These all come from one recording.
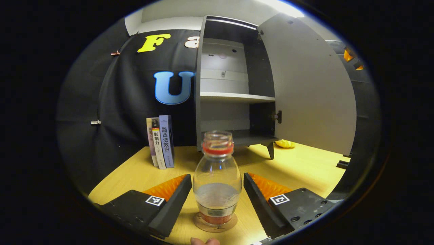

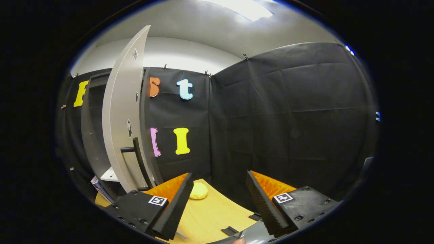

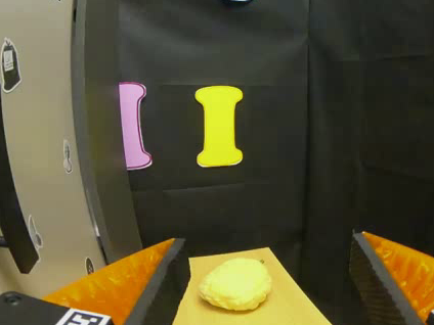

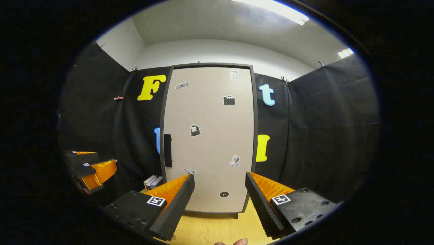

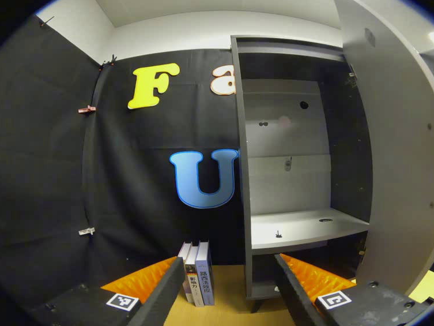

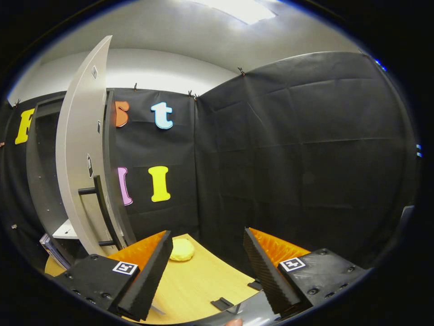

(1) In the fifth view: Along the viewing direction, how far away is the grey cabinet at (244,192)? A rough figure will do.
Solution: The camera is 39 cm from the grey cabinet at (244,192).
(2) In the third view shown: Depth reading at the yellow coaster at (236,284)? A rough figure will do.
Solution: The camera is 60 cm from the yellow coaster at (236,284).
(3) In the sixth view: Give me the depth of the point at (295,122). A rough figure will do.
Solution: I'd say 57 cm.
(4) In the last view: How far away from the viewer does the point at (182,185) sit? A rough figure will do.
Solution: 102 cm from the camera.
